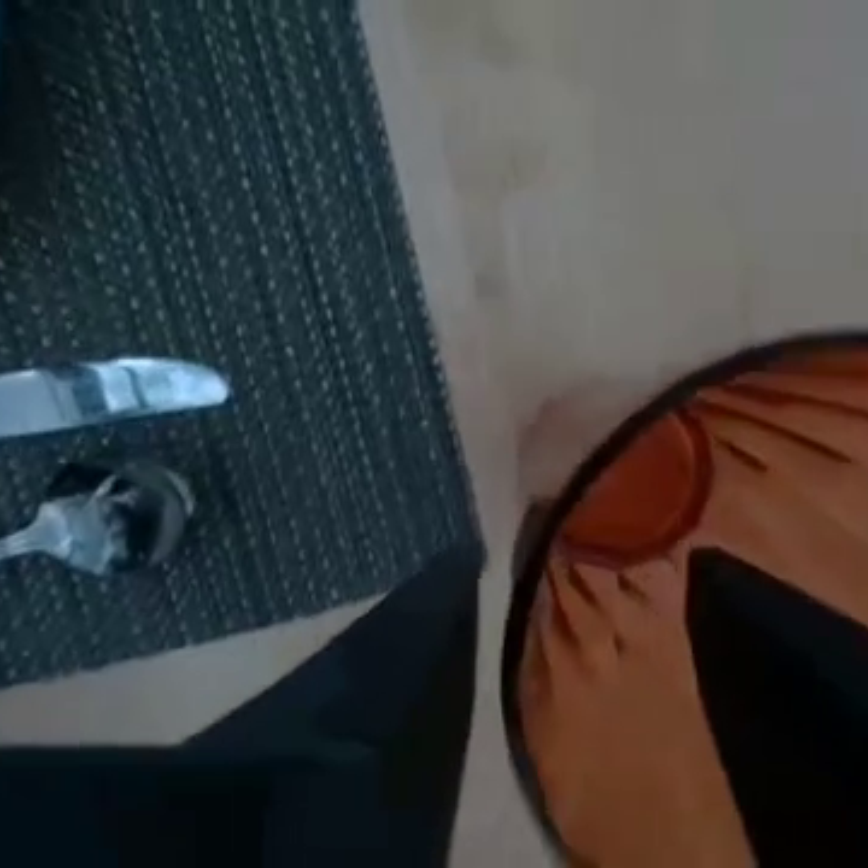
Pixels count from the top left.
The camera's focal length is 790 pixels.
Relative to the jaws, the side-to-side position of the orange cup seen at x=866, y=555 is 11.2 cm to the right.
The approach-axis offset between the TCP and the orange cup seen at x=866, y=555 is 14.0 cm.
